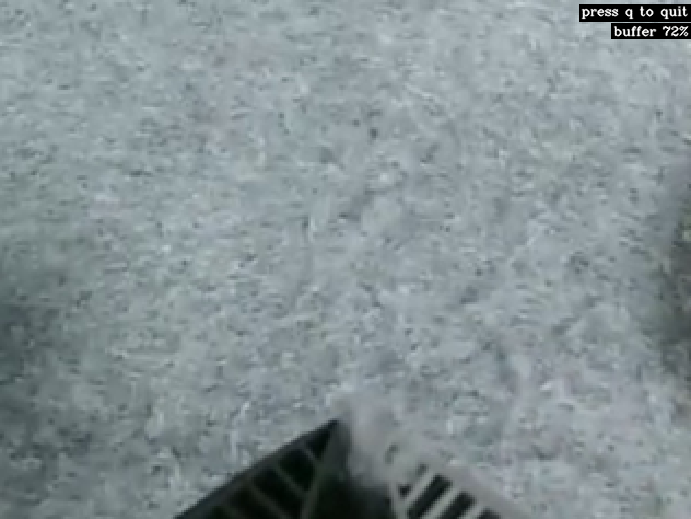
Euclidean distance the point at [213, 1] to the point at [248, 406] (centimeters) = 12.3
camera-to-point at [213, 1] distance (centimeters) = 30.1
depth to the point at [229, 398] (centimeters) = 24.0
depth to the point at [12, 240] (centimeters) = 25.3
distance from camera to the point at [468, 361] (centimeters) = 25.3
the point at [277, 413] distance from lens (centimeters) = 24.0
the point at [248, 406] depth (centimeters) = 24.0
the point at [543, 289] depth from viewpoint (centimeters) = 26.7
